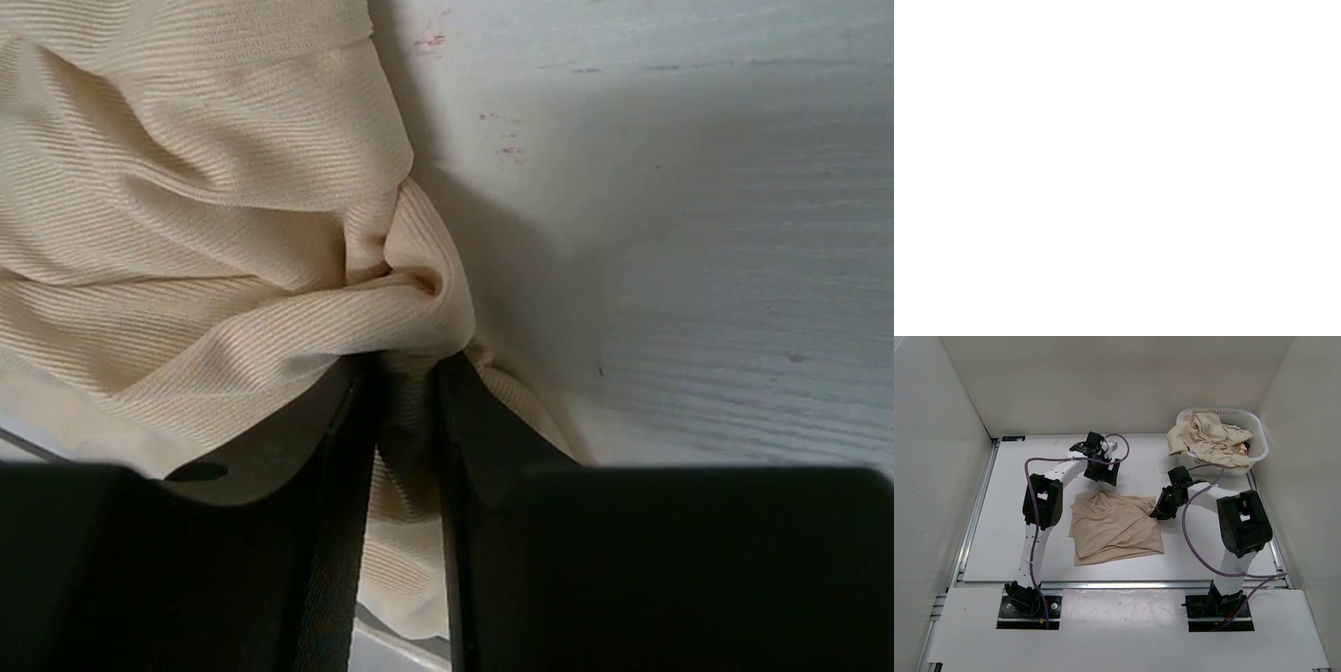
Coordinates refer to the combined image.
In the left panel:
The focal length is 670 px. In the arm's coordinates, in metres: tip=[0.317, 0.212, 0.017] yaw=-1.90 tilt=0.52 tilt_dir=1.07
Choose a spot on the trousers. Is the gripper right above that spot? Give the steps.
Trousers: at (146, 192)
Going straight down, the gripper lands at: (426, 318)
Error right in the picture ≈ -0.052 m
Error up in the picture ≈ 0.033 m
Picture right, in the arm's axes = (cos(yaw), sin(yaw)) = (cos(-1.90), sin(-1.90)) = (-0.323, -0.946)
Picture up, in the arm's axes = (-sin(yaw), cos(yaw)) = (0.946, -0.323)
Move = error right * picture right + error up * picture up = -0.052 * (-0.323, -0.946) + 0.033 * (0.946, -0.323) = (0.048, 0.039) m
New position = tip + move = (0.317, 0.212) + (0.048, 0.039) = (0.365, 0.251) m
Distance to move = sqrt(0.048^2 + 0.039^2) = 0.062 m
Lined up (within 0.02 m)? 0.062 >= 0.02, so no
